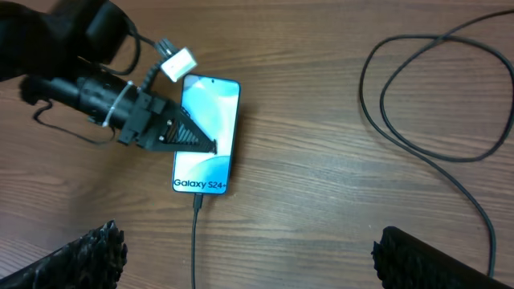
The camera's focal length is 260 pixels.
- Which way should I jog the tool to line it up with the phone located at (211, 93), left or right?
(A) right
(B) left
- (B)
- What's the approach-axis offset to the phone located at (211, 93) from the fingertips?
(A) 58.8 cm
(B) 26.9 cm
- (B)
